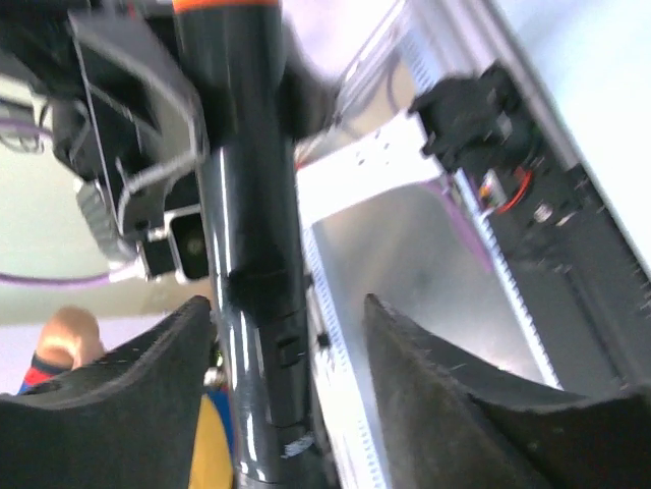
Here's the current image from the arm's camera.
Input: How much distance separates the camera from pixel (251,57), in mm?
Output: 132
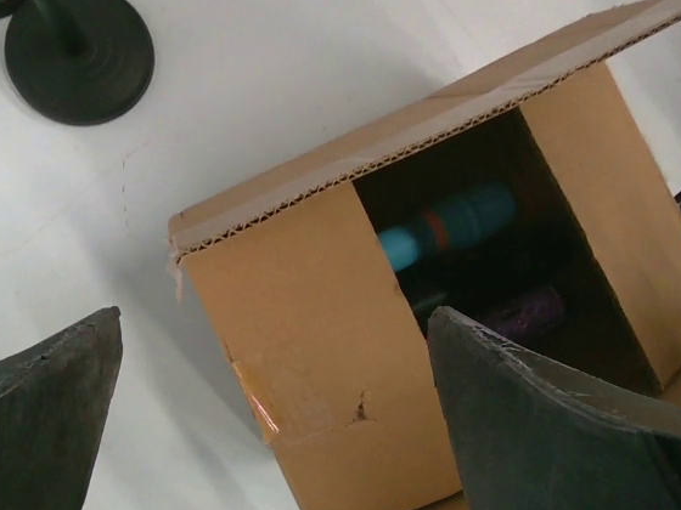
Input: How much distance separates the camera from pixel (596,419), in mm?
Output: 75
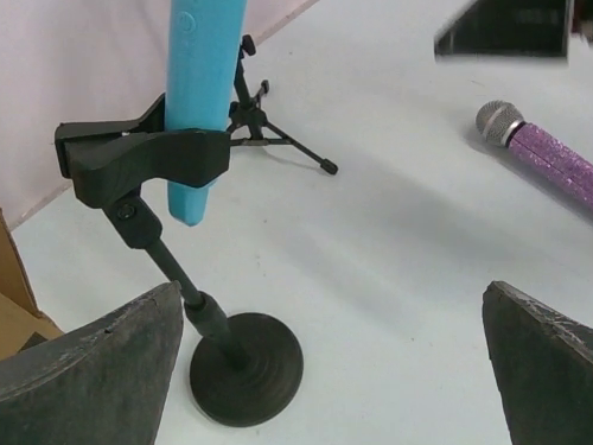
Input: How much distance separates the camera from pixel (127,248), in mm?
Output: 609
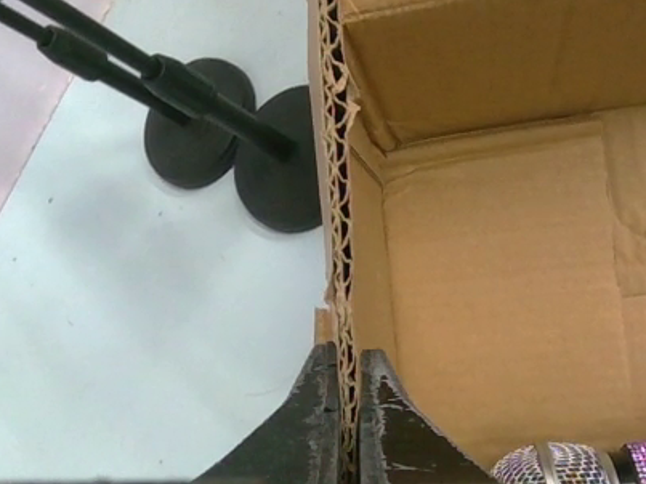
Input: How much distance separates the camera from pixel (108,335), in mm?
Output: 586
